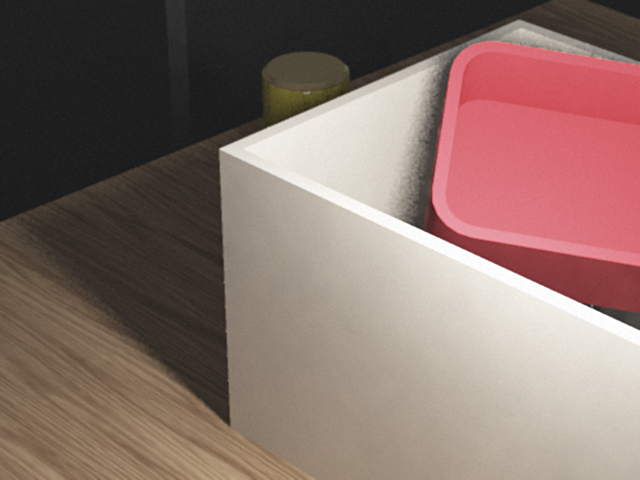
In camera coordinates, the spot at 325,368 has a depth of 1.25 m.
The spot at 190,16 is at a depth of 3.17 m.
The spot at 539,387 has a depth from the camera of 1.10 m.
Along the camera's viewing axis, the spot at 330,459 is 1.28 m out.
